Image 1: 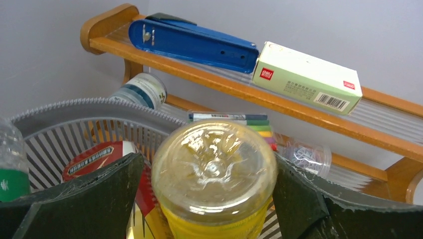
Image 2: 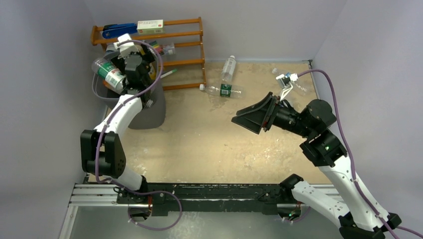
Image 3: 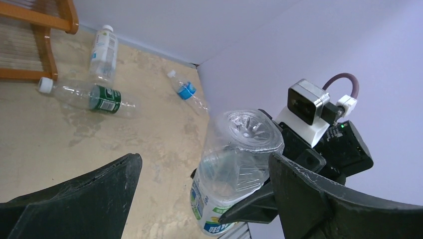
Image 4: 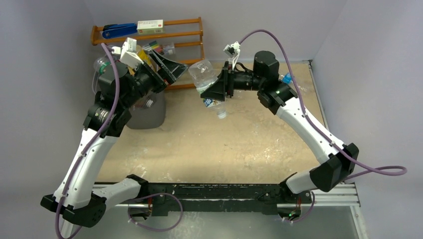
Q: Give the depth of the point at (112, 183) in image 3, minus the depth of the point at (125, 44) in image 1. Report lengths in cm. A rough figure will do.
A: -16 cm.
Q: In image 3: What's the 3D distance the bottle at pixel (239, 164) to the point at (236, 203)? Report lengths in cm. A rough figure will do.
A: 6 cm.
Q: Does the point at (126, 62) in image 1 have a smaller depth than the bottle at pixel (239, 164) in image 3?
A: No.
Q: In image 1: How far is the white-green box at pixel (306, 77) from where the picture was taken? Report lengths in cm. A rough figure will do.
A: 22 cm.
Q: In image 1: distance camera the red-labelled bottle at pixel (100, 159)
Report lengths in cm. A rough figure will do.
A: 16 cm.
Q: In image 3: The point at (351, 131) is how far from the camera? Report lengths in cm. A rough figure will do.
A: 28 cm.
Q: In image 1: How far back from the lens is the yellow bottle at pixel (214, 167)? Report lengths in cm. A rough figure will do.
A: 11 cm.
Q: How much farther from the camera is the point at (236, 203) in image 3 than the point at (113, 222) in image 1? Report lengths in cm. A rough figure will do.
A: 11 cm.
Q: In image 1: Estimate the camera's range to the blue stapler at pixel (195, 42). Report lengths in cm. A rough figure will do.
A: 26 cm.
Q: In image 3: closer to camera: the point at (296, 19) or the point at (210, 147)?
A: The point at (210, 147).
